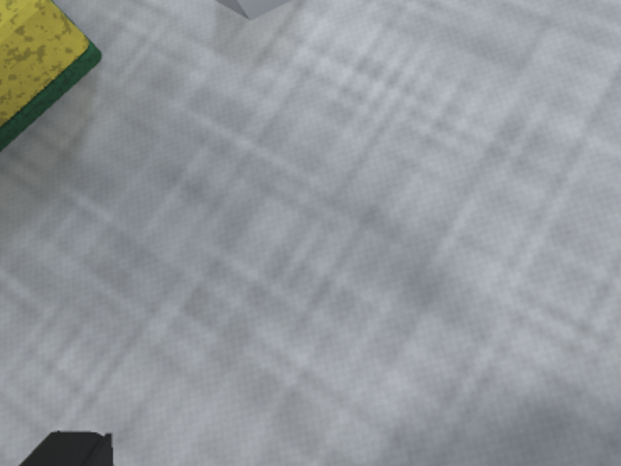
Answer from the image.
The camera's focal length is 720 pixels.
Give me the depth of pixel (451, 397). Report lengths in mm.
Close to 160 millimeters.

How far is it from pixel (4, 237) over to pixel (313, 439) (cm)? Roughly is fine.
It's about 11 centimeters.

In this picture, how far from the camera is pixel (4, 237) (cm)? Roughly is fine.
Close to 21 centimeters.

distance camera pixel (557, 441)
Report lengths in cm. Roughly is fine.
Looks like 15 centimeters.

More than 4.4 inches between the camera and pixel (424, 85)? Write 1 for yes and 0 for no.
1

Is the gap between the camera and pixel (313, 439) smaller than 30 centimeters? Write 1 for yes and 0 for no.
1

